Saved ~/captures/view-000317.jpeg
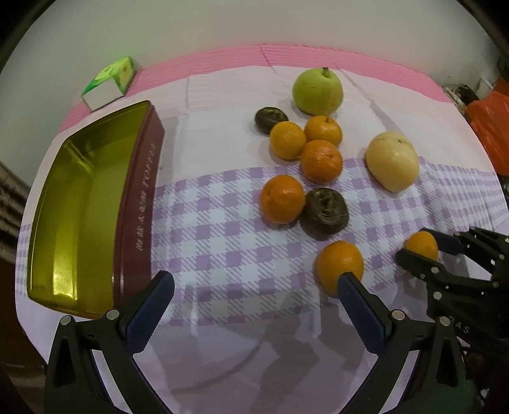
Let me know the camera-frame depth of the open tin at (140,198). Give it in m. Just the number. 0.152
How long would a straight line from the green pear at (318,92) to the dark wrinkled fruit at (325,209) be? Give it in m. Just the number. 0.139
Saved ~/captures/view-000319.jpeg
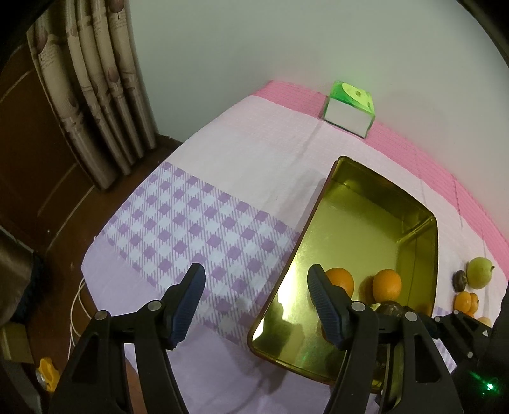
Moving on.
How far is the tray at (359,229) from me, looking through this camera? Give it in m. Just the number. 0.222
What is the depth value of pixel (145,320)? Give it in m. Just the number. 0.062
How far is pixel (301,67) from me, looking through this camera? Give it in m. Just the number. 0.375
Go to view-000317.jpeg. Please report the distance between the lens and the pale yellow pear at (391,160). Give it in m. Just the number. 0.150
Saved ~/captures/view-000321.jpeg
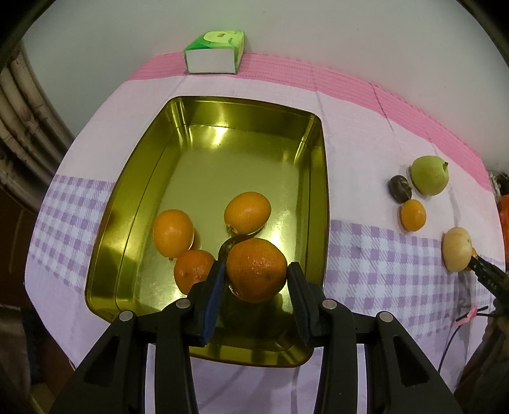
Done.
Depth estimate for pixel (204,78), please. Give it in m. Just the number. 0.281
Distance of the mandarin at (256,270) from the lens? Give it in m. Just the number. 0.107
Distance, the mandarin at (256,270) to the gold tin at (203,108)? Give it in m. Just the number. 0.191
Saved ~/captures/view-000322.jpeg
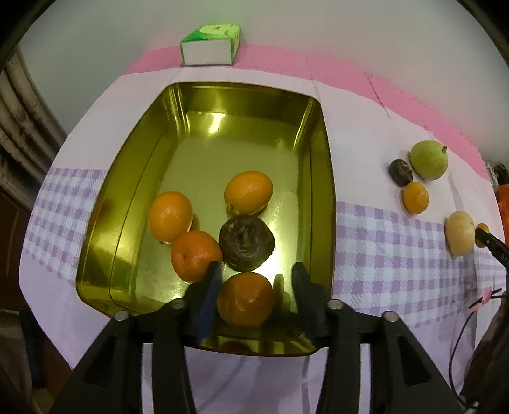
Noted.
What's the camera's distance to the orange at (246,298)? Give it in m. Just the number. 0.109
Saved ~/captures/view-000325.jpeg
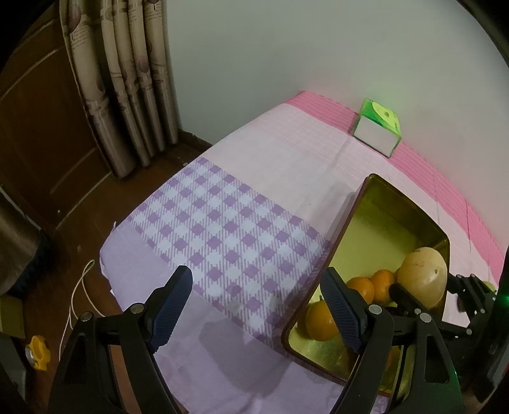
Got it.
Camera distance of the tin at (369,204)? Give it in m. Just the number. 0.253
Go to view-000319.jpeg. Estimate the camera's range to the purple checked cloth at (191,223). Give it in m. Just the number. 0.213
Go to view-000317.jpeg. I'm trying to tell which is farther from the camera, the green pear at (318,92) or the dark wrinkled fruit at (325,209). green pear
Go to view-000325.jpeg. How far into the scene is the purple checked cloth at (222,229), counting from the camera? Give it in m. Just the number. 0.216
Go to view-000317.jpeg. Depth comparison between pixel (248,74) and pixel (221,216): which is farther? pixel (248,74)
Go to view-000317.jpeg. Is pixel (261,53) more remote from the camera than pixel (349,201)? Yes
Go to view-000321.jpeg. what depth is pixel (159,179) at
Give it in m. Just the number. 0.193
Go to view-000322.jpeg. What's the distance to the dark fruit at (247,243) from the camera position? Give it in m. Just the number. 0.136
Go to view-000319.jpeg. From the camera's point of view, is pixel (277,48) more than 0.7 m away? No
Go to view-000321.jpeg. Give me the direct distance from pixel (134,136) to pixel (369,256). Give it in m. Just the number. 0.328
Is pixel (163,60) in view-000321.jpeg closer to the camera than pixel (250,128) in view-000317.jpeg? No
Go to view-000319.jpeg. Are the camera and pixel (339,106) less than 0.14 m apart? No
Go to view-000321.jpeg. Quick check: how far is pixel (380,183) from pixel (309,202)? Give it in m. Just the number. 0.116
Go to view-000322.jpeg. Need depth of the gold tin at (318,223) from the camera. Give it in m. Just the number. 0.153
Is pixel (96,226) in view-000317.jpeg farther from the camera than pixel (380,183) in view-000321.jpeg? No
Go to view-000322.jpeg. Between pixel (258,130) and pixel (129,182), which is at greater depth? pixel (258,130)
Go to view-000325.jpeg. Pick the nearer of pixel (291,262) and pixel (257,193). pixel (291,262)
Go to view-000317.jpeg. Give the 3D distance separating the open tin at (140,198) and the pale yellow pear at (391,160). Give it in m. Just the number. 0.237
